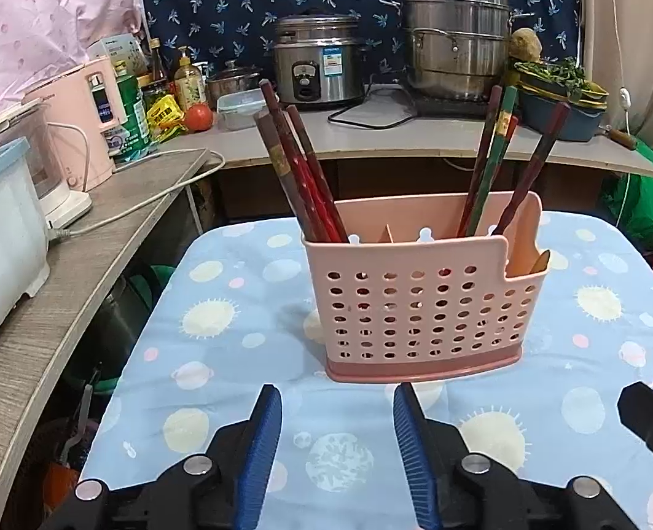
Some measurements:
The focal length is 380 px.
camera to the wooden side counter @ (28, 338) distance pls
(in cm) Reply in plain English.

Relative to the camera, the wooden side counter @ (28, 338) sits at a depth of 31.3 cm.

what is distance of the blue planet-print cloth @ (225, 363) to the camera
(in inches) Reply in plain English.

The depth of the blue planet-print cloth @ (225, 363) is 14.0 in.

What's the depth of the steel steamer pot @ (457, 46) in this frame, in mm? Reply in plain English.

Seen from the camera, the steel steamer pot @ (457, 46) lies at a depth of 730 mm.

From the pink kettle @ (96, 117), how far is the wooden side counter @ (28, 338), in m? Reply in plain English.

From the pink kettle @ (96, 117) to the wooden side counter @ (28, 338) it is 0.491 m.

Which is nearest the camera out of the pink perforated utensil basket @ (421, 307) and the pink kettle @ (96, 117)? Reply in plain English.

Comparing how far the pink perforated utensil basket @ (421, 307) and the pink kettle @ (96, 117) are from the camera, the nearer is the pink perforated utensil basket.

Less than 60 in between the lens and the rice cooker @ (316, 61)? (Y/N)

Y.

